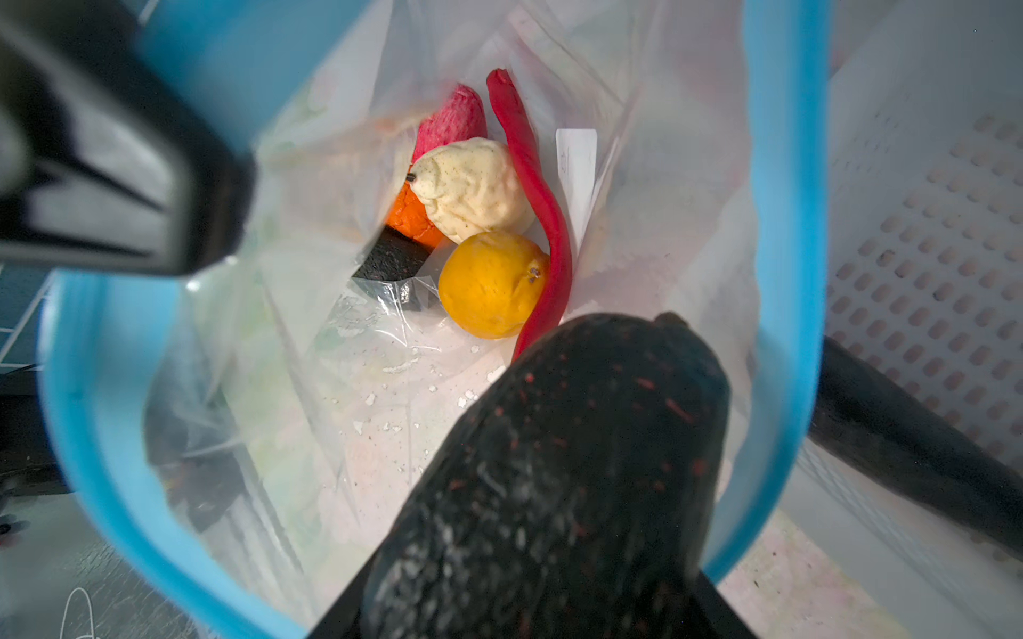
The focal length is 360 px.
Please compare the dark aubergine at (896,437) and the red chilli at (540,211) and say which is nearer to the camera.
dark aubergine
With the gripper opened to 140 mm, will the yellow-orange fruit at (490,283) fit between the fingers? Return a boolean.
True
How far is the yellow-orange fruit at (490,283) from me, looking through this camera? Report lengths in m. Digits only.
0.198
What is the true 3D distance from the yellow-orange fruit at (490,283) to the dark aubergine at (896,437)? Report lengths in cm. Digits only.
19.7
